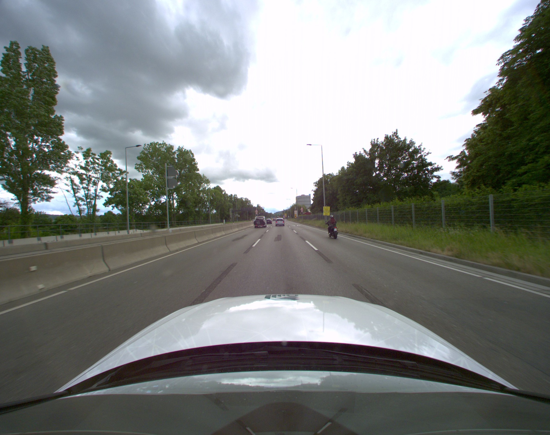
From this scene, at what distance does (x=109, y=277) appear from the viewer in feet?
18.1

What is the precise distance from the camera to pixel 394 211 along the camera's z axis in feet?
59.3

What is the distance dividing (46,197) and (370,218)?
32933 mm

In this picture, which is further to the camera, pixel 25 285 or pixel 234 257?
pixel 234 257

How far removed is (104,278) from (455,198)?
16465 millimetres

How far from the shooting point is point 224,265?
6697mm

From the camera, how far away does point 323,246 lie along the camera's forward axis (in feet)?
35.2

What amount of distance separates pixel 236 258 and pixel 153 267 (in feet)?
8.85

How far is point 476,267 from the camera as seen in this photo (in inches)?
230

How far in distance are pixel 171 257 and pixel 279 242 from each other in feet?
20.1

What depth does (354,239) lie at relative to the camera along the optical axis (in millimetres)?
14028

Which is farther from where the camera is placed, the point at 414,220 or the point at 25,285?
the point at 414,220

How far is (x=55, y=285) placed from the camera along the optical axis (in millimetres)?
4783

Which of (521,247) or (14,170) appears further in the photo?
(14,170)

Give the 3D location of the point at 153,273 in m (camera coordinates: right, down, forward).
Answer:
(-3.64, 1.62, 5.97)

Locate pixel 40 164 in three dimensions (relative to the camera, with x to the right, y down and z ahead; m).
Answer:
(-23.19, -4.99, 20.04)

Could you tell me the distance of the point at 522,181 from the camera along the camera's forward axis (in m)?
10.4

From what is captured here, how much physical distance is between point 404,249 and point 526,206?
4.83 metres

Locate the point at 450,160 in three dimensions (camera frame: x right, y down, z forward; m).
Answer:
(13.28, -4.23, 15.95)

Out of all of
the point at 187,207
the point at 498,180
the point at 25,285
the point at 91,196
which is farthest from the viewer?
the point at 187,207

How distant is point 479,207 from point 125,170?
3370 cm

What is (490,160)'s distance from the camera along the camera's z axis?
1525 centimetres

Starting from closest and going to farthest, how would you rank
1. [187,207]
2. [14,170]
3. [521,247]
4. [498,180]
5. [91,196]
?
1. [521,247]
2. [498,180]
3. [14,170]
4. [91,196]
5. [187,207]
